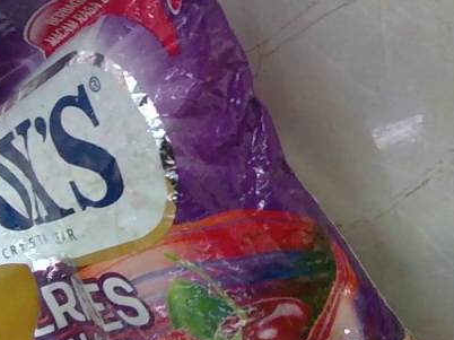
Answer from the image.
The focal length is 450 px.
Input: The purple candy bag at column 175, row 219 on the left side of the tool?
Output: Yes
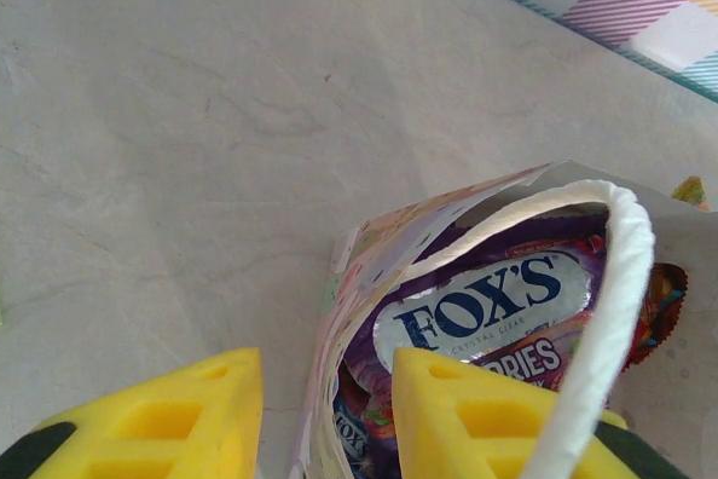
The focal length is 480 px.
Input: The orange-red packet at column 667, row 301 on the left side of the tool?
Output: No
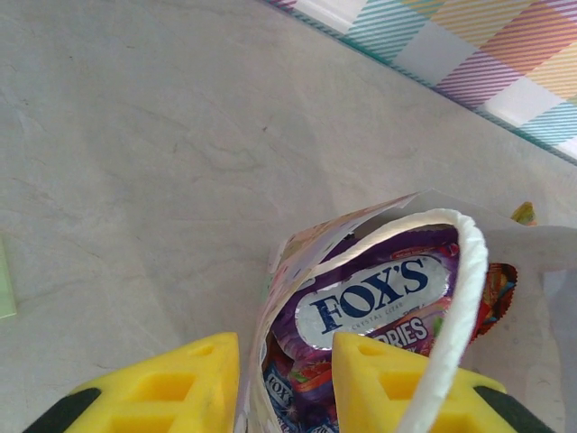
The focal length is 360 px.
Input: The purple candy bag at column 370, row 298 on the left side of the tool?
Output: No
